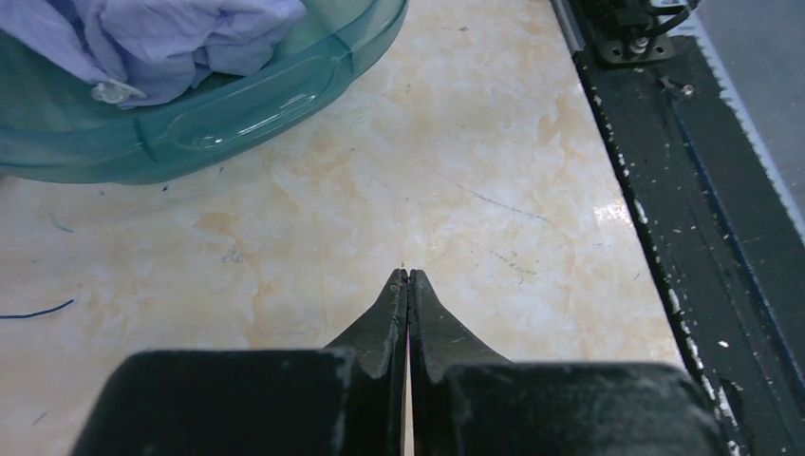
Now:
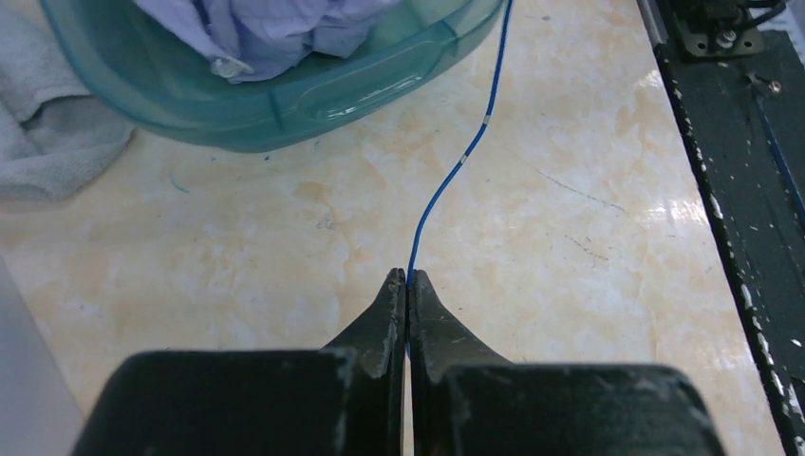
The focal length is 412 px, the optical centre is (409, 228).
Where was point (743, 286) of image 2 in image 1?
[671, 291]
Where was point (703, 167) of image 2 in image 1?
[626, 172]
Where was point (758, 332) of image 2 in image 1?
[687, 336]
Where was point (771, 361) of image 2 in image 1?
[701, 365]
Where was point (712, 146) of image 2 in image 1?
[633, 151]
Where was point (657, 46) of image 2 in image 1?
[575, 53]
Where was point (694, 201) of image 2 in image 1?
[619, 208]
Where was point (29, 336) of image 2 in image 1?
out of view
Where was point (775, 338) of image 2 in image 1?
[703, 341]
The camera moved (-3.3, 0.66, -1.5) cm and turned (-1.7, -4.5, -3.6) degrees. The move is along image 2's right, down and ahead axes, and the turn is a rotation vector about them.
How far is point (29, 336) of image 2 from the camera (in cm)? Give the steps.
Same point in image 1: out of view, so can't triangulate
Depth ≈ 22.5 cm
